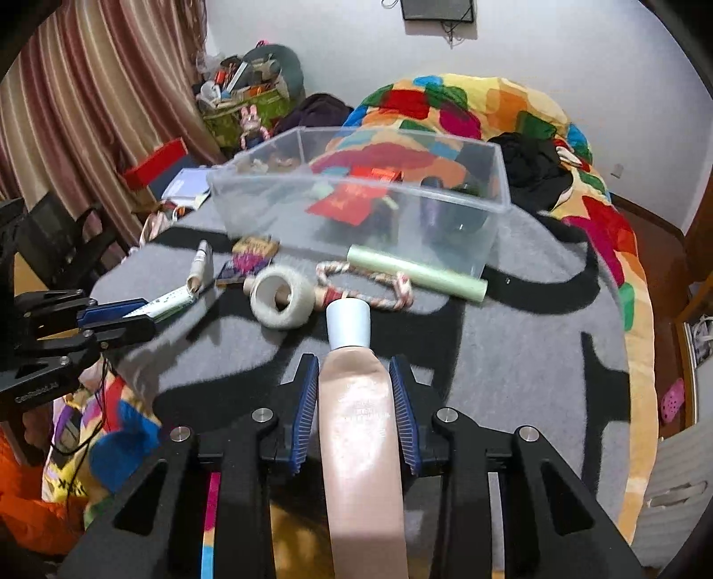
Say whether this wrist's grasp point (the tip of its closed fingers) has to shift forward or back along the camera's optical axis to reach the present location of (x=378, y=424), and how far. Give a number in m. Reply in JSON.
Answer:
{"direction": "back", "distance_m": 0.036}

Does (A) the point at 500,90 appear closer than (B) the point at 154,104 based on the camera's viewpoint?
Yes

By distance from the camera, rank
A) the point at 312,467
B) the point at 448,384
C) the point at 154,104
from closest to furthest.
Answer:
the point at 312,467, the point at 448,384, the point at 154,104

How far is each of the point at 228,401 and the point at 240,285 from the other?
10.3 centimetres

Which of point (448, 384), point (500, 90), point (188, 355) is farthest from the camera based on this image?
point (500, 90)

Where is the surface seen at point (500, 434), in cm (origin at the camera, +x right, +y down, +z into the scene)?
(4.7, 4.3, 6.9)

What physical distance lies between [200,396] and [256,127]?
4.105 ft

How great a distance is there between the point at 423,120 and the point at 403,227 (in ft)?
2.25

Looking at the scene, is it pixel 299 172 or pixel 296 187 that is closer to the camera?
pixel 296 187

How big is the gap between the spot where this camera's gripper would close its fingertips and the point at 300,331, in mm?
64

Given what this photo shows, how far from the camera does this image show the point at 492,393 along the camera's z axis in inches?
5.50

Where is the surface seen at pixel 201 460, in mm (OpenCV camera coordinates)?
(-44, 49, 62)

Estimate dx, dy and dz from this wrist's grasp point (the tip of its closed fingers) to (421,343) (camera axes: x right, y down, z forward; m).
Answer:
(0.043, -0.007, 0.039)

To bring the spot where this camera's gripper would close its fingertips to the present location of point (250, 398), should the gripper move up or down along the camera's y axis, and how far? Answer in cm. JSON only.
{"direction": "down", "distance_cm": 2.5}

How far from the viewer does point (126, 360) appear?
172 millimetres

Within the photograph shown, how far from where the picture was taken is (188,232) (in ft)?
0.97

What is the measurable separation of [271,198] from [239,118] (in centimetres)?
175.2

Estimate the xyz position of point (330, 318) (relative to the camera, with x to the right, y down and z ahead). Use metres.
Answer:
(-0.009, 0.011, 0.129)

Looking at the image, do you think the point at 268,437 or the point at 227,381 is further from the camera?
the point at 227,381

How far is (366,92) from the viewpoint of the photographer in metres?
1.44

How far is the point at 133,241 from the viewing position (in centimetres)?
138.8

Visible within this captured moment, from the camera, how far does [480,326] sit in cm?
17.3

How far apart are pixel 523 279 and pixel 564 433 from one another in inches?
5.10

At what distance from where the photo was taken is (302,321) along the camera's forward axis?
0.17 metres

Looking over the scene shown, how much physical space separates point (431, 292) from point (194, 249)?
0.824 feet

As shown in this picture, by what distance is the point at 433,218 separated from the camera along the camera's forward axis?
168 mm

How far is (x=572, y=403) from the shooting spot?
0.12 m
